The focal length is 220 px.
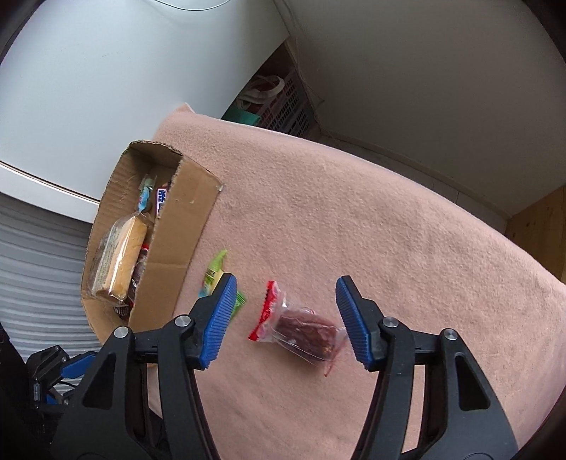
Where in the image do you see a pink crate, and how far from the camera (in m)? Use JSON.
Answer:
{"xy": [283, 106], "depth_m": 0.659}

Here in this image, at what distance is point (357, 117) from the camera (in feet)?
2.288

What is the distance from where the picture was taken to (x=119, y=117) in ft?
0.852

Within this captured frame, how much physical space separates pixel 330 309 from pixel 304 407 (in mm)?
102

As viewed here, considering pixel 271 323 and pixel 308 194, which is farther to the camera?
pixel 308 194

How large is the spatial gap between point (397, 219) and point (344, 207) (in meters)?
0.046

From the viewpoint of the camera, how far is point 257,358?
173mm

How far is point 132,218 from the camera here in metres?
0.228

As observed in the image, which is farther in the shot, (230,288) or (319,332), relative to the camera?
(319,332)

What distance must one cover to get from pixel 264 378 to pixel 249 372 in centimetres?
1.6

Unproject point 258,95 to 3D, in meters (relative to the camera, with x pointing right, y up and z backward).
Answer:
(-0.080, 0.396, -0.582)

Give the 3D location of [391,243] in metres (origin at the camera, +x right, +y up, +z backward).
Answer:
(0.086, -0.016, -0.158)

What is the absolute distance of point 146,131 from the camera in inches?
12.56

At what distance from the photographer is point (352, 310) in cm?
8.6

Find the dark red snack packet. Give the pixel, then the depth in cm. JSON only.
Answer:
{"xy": [300, 330], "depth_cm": 14.1}

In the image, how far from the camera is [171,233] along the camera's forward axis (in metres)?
0.183

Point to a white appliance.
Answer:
(88, 88)

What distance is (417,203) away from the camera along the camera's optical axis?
157 millimetres

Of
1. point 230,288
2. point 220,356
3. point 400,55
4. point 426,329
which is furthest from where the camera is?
point 400,55

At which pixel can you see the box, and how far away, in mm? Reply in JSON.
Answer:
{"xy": [177, 247], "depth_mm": 195}

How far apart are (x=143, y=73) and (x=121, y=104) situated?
67 mm
